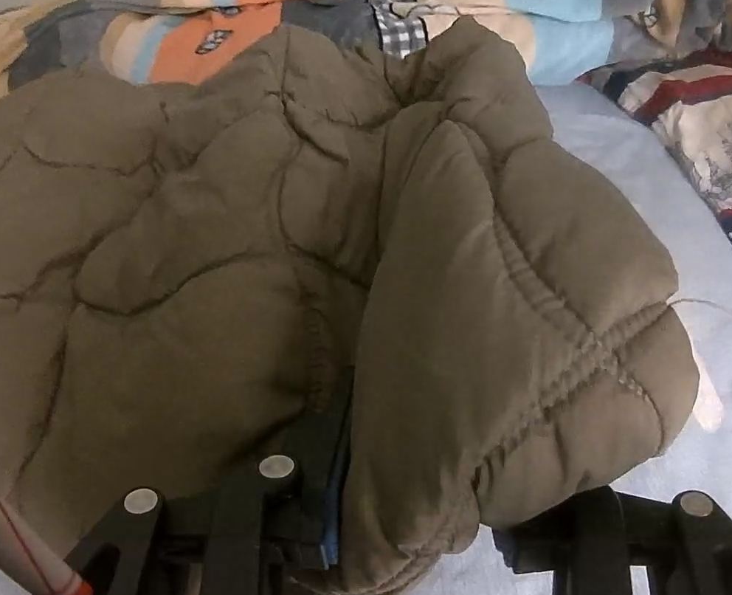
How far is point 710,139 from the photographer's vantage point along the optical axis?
43.5 cm

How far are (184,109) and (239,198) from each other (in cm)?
7.5

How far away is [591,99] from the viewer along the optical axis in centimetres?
55.3

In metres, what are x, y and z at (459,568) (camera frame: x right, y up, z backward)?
(0.041, -0.131, -0.187)

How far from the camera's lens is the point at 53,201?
178 mm

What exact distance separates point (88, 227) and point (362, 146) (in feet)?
0.407

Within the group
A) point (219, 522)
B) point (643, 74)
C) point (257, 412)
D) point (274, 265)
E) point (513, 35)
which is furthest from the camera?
point (643, 74)

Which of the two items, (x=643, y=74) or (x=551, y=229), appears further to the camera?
(x=643, y=74)

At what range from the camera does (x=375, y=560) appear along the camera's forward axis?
73 mm

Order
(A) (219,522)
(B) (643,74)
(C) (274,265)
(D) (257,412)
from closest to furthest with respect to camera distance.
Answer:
(A) (219,522), (D) (257,412), (C) (274,265), (B) (643,74)

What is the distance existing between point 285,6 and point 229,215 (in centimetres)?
48.0

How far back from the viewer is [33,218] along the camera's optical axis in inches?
6.75

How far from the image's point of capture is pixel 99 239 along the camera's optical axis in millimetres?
169

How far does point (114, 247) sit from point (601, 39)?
1.928 ft

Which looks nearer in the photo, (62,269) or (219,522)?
(219,522)

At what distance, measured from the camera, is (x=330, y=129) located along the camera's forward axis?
17.2 cm

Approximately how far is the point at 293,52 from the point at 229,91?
0.036 meters

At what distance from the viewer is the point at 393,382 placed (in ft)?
0.283

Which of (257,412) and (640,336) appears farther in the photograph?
(257,412)

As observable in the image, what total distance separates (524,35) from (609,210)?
50.3 cm

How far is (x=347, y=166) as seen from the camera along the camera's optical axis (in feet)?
0.536

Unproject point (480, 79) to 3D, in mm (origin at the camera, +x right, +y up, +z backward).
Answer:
(39, 76, -142)

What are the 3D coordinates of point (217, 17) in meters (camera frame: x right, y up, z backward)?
(-0.202, 0.352, -0.482)
